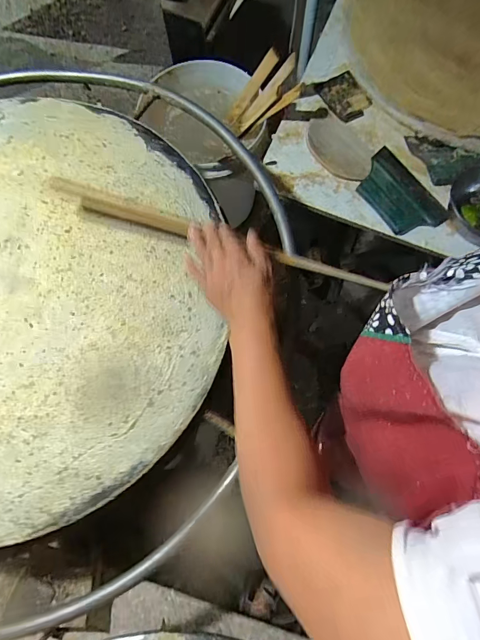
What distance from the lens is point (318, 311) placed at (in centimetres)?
136.3

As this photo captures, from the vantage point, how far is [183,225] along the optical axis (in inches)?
20.33

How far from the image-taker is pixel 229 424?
486 millimetres

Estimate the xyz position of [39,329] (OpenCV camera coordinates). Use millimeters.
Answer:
(-265, 12, 497)

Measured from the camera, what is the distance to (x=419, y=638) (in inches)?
6.04

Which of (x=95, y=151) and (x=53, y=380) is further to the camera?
(x=95, y=151)

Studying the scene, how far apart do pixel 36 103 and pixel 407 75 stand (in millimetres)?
745

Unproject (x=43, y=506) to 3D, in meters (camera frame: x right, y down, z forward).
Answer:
(-0.231, 0.219, 0.441)

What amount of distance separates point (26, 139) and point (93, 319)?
1.073 ft

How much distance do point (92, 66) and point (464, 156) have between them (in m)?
0.834

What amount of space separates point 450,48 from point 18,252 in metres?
0.957

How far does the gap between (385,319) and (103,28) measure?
2.999ft

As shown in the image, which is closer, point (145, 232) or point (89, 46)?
point (145, 232)

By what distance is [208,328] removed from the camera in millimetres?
503

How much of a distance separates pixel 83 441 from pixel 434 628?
0.413m

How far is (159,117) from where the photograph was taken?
902mm

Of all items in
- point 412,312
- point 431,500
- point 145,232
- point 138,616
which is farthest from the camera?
point 138,616

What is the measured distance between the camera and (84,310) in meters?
0.507

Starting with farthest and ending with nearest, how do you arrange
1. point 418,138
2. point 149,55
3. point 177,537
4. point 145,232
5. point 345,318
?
point 345,318 → point 149,55 → point 418,138 → point 145,232 → point 177,537

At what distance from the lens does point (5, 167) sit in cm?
57.4

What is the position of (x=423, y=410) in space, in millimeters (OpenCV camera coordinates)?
(101, 50, 207)

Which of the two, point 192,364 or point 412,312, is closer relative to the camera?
point 412,312

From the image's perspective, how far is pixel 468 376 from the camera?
0.207 metres
